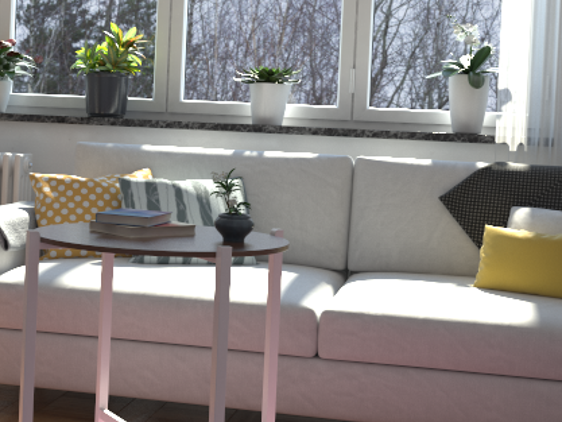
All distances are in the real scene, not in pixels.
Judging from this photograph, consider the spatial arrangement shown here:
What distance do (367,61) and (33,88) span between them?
1.42 meters

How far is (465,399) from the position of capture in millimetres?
3430

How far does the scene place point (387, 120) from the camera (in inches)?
187

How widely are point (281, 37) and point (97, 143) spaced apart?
922mm

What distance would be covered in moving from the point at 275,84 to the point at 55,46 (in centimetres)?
103

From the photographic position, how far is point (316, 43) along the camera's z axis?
482 cm

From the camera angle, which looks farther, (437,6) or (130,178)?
(437,6)

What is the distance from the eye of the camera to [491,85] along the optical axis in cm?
473

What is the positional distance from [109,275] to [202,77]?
189 centimetres

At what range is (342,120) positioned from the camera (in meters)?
4.80

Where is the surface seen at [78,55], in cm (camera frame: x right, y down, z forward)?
(-81, -62, 473)

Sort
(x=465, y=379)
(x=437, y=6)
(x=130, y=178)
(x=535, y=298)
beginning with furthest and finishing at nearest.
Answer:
(x=437, y=6)
(x=130, y=178)
(x=535, y=298)
(x=465, y=379)

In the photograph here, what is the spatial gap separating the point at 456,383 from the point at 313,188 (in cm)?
104

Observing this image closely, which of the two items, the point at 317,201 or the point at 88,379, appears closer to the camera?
the point at 88,379

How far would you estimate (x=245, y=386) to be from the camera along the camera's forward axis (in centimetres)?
352

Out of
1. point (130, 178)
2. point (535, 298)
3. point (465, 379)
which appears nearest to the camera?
point (465, 379)

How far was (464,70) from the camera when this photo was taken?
4536 mm

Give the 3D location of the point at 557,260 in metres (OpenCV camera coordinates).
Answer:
(0.82, 0.14, 3.69)

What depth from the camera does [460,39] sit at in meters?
4.64

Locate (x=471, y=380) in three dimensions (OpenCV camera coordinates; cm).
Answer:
(52, 47, 343)

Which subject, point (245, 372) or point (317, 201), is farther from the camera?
point (317, 201)

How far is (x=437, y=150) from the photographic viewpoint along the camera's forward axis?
4.52 metres

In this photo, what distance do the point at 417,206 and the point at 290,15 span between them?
1109 mm
